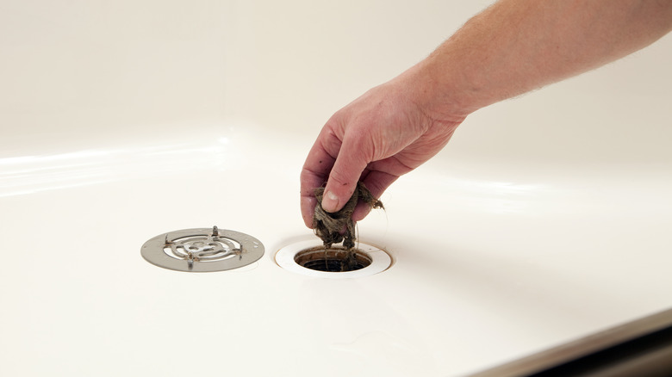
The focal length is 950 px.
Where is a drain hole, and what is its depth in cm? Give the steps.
Location: (332, 259)
Opposite edges: (294, 258), (372, 260)
Size in the image = √((372 − 294)² + (260 − 258)²) = 78 px
True size ≈ 7.2 cm
Depth = focal length × true size / size in the image = 950 × 7.2 / 78 = 87.7 cm
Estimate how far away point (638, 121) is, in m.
0.998
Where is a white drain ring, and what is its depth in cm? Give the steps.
Location: (305, 245)
Opposite edges: (276, 258), (391, 263)
Size in the image = √((391 − 276)² + (263 − 258)²) = 115 px
True size ≈ 10.3 cm
Depth = focal length × true size / size in the image = 950 × 10.3 / 115 = 85.1 cm
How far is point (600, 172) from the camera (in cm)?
101.3
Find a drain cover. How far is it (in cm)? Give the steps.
Location: (202, 250)
Opposite edges: (140, 250), (263, 249)
Size in the image = √((263 − 140)² + (250 − 249)²) = 123 px
True size ≈ 10.8 cm
Depth = focal length × true size / size in the image = 950 × 10.8 / 123 = 83.4 cm
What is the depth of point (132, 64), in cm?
111.6
